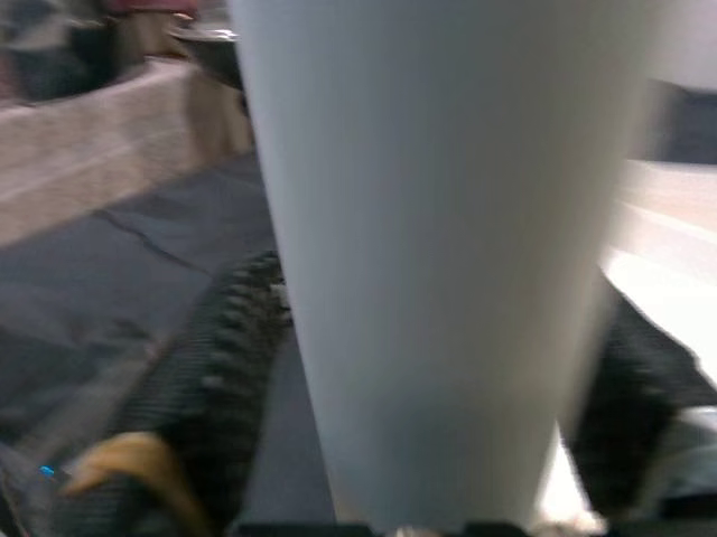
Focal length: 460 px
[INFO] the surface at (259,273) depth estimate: 79 mm.
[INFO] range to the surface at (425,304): 58 mm.
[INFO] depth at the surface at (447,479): 67 mm.
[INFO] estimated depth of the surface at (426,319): 58 mm.
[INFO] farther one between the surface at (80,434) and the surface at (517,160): The surface at (80,434).
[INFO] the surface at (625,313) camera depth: 66 mm.
